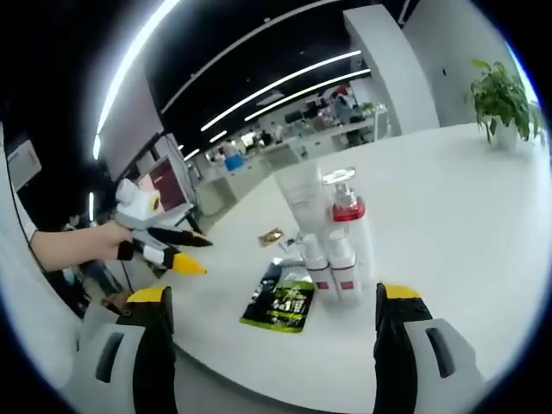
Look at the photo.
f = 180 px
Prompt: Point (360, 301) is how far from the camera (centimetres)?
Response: 20.4

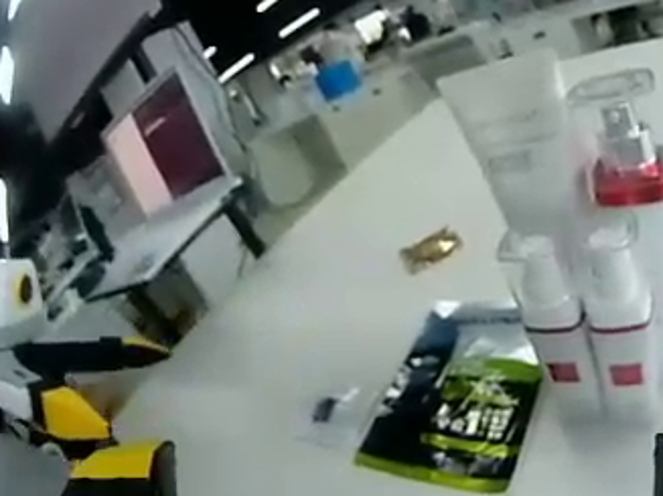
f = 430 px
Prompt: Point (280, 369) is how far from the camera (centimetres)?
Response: 42.6

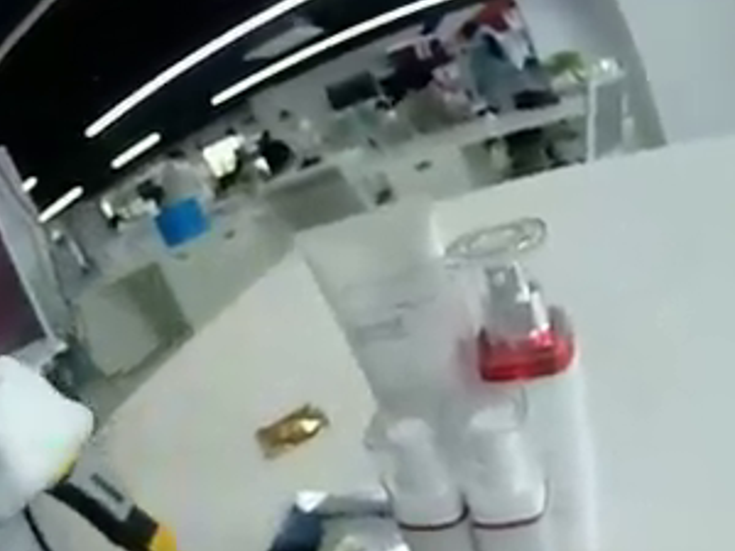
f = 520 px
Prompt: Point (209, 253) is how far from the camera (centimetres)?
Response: 286.7

